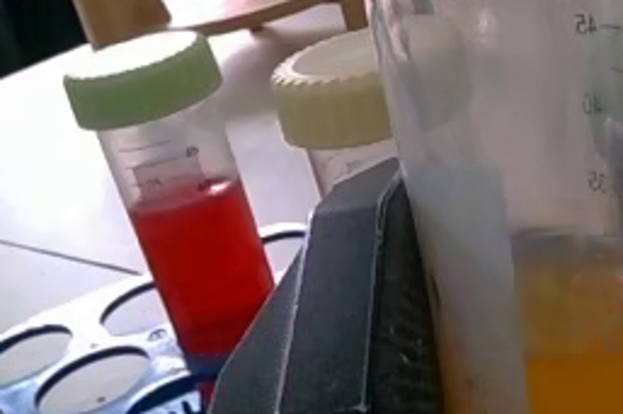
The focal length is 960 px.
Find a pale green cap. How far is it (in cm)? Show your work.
Pixel: (139, 81)
Edges: (70, 104), (215, 56)
Apparent span = √((215 - 70)² + (104 - 56)²) = 153 px
True span ≈ 3.4 cm
Depth = focal length × true span / apparent span = 960 × 3.4 / 153 = 21.3 cm
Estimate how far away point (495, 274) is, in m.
0.088
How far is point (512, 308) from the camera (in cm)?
8.9
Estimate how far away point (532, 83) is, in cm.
8.3
